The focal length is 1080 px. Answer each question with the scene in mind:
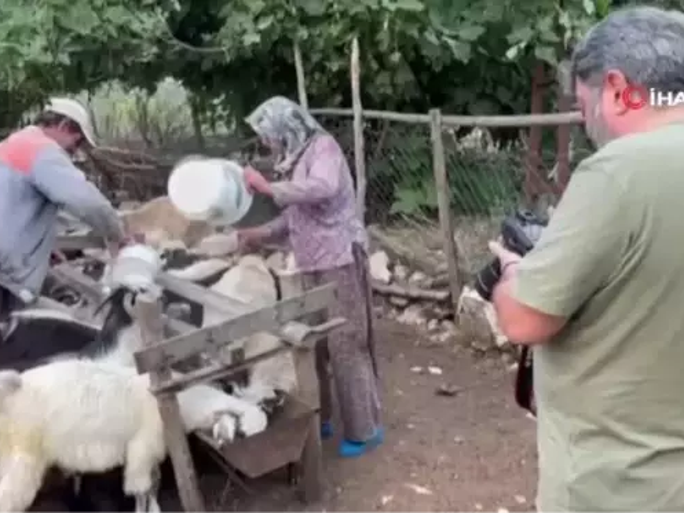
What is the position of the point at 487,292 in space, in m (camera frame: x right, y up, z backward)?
(0.30, -0.07, -2.25)

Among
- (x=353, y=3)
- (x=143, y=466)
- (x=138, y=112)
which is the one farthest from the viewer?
(x=138, y=112)

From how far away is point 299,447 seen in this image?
14.5 ft

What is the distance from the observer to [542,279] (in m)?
1.83

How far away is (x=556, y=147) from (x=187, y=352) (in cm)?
424

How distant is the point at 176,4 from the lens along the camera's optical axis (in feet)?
29.2

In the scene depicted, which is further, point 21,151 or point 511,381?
point 511,381

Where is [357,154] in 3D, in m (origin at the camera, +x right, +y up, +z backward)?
(0.11, 0.74, -7.82)

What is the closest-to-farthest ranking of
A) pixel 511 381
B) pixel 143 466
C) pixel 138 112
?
1. pixel 143 466
2. pixel 511 381
3. pixel 138 112

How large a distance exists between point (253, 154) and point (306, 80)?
1.19 metres

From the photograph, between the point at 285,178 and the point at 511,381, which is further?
the point at 511,381

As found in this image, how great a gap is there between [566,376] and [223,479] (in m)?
3.13

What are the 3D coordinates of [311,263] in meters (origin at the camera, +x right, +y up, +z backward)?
(-0.14, -0.03, -4.97)

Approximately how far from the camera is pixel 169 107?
12.2 metres

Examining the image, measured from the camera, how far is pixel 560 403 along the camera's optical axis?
1.98m

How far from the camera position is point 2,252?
456cm

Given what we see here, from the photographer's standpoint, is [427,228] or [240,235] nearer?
[240,235]

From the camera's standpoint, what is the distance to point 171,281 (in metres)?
5.08

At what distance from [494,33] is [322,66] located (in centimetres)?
135

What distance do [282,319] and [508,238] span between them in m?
2.06

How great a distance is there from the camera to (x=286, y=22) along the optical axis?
317 inches

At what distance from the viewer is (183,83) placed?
996cm

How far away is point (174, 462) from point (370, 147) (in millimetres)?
4649
